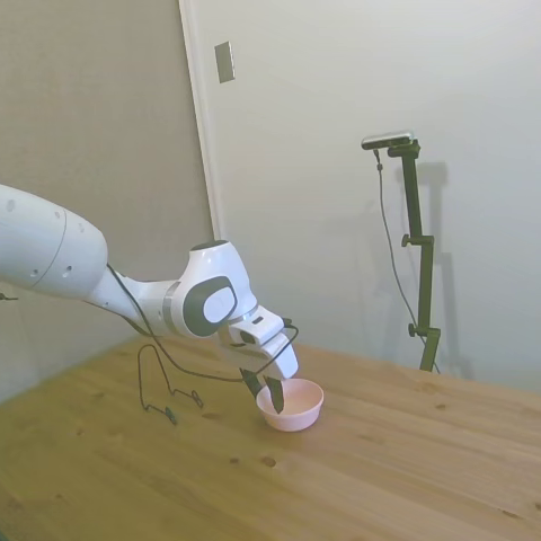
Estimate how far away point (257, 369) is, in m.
0.800
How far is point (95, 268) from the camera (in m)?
0.540
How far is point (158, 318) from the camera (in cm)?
70.6
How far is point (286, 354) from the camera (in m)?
0.744
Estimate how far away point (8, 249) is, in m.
0.467
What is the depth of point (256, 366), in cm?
79.9
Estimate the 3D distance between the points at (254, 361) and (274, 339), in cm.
7.7
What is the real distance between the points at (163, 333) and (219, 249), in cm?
16.3
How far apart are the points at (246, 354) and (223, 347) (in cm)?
6.9
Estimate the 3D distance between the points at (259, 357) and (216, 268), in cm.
18.1
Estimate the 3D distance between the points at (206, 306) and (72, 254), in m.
0.226
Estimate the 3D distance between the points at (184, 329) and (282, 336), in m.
0.173
